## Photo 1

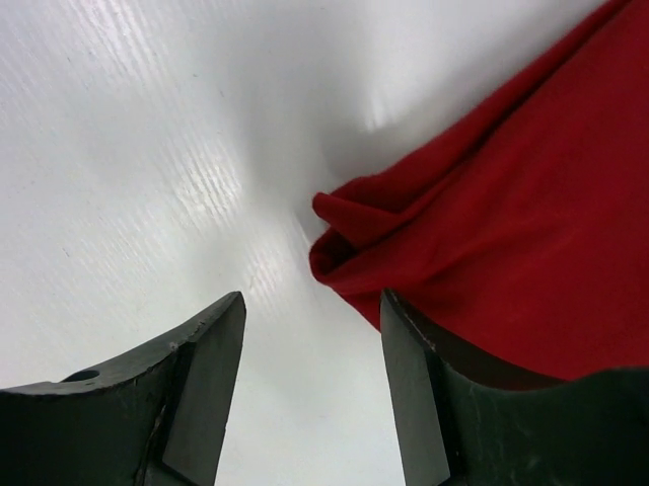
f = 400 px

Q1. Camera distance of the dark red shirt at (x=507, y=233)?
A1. About 169mm

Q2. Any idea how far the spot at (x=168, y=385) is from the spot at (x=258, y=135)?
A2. About 115mm

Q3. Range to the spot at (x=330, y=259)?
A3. About 181mm

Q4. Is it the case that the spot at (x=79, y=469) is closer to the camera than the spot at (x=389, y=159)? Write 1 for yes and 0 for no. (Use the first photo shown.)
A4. 1

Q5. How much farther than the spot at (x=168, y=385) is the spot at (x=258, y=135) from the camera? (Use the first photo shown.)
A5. About 88mm

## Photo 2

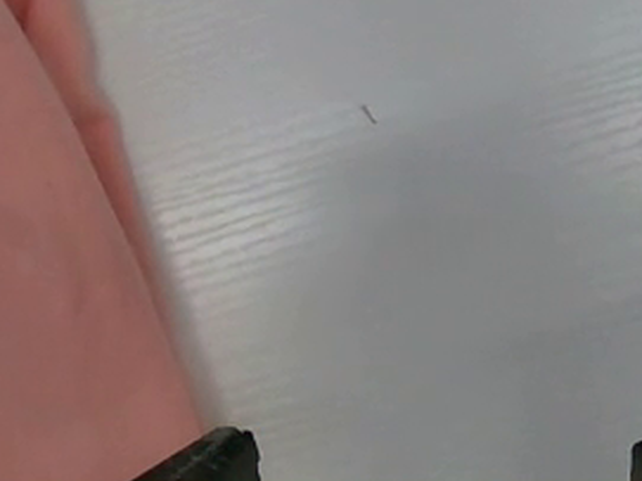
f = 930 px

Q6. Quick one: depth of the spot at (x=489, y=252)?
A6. About 285mm

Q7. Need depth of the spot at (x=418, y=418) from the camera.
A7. About 288mm

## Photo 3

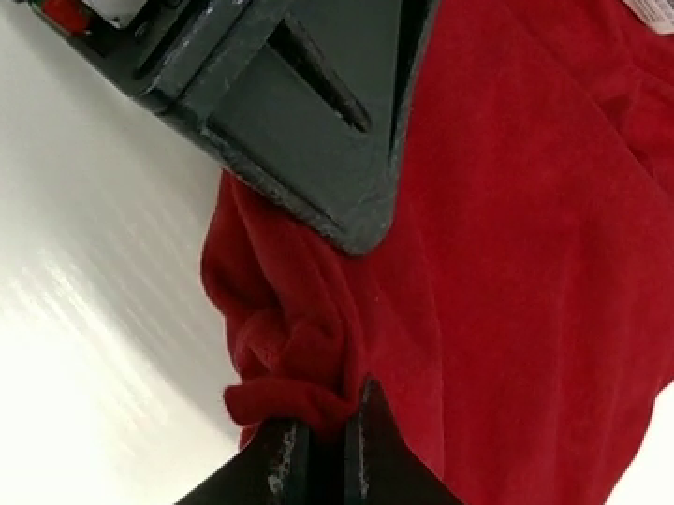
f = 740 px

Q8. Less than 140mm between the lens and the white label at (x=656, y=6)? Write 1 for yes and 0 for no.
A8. 0

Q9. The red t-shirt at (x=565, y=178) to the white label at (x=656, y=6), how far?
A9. About 62mm

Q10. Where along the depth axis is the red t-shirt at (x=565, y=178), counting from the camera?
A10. About 246mm

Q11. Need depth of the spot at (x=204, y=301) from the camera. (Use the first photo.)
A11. About 207mm

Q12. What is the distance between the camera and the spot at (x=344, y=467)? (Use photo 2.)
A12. About 289mm

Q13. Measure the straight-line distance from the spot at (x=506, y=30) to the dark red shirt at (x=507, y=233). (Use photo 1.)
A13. About 80mm

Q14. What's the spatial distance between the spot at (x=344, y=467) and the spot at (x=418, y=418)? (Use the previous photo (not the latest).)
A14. About 28mm

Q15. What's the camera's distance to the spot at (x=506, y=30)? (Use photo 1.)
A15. About 153mm

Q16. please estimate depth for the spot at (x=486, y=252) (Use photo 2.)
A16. About 285mm

